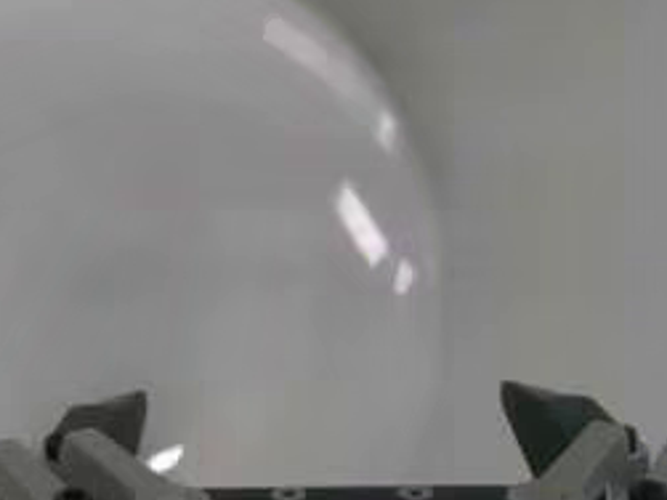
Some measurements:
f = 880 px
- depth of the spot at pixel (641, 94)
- About 0.475 m from the camera.
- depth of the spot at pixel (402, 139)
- About 0.395 m from the camera.
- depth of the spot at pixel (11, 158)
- About 0.352 m from the camera.
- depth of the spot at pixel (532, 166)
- About 0.454 m from the camera.
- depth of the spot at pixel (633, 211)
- About 0.481 m from the camera.
